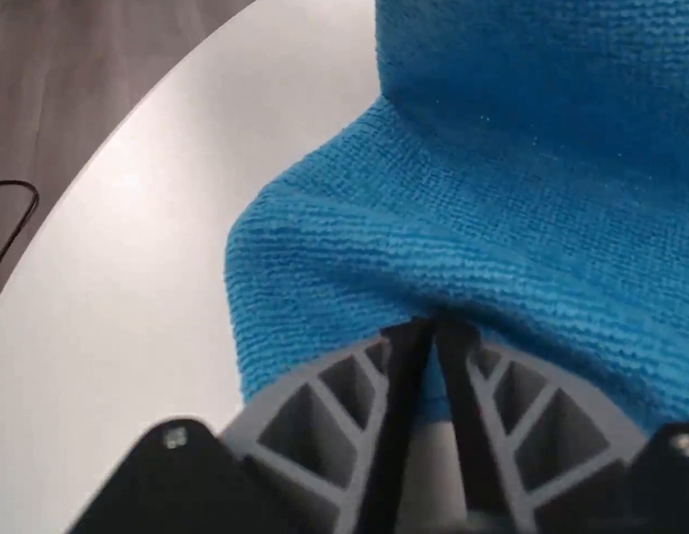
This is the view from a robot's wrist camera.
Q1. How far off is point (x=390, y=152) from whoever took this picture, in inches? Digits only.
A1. 5.7

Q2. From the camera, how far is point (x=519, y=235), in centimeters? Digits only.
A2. 12.6

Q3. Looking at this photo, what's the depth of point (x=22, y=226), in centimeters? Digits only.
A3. 124.4

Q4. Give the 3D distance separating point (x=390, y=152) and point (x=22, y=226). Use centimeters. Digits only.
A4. 133.2

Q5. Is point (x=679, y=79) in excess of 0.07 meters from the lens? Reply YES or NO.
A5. YES

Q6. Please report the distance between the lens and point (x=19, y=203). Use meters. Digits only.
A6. 1.293

